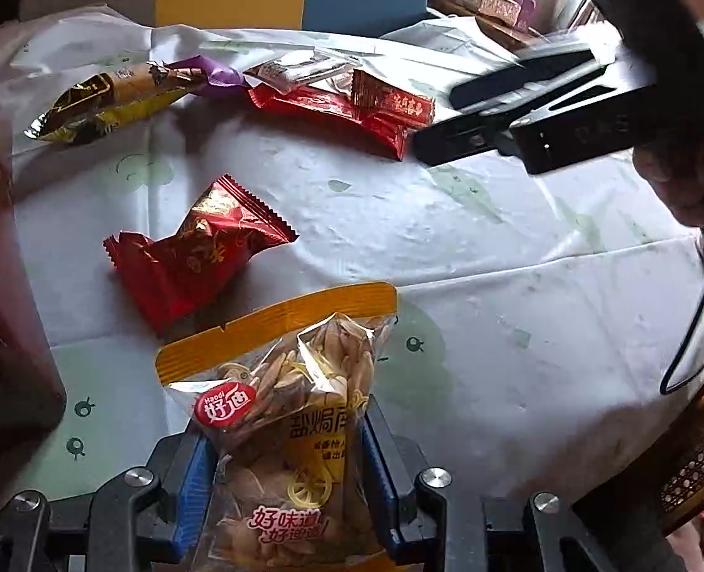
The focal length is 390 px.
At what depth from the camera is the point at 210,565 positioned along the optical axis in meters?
0.078

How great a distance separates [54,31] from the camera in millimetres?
305

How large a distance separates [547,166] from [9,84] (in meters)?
0.455

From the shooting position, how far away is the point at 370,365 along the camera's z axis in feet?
0.343

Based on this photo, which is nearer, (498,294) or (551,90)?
(551,90)

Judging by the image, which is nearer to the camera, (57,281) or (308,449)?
(308,449)

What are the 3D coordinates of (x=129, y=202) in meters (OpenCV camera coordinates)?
(-0.112, -0.044, 0.171)

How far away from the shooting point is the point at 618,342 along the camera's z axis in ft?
0.654

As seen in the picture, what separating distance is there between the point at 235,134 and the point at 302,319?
0.169 metres

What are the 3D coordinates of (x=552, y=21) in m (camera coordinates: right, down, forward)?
(0.961, -1.169, 1.258)

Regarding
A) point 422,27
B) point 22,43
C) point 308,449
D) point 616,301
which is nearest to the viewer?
point 308,449

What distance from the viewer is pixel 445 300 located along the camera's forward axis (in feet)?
0.584

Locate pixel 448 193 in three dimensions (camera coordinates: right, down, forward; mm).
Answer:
(64, -60, 241)

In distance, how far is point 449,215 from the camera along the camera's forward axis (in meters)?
0.224

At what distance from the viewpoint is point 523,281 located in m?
0.204

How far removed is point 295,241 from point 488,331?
100mm

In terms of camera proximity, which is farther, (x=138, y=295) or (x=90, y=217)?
(x=90, y=217)

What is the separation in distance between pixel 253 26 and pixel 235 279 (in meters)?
0.931

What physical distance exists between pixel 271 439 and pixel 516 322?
0.463ft

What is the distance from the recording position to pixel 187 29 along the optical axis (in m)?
0.351

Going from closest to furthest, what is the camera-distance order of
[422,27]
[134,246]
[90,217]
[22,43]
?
[134,246]
[90,217]
[22,43]
[422,27]

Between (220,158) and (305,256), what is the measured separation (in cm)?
9.0

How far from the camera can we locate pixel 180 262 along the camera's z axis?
0.137 metres
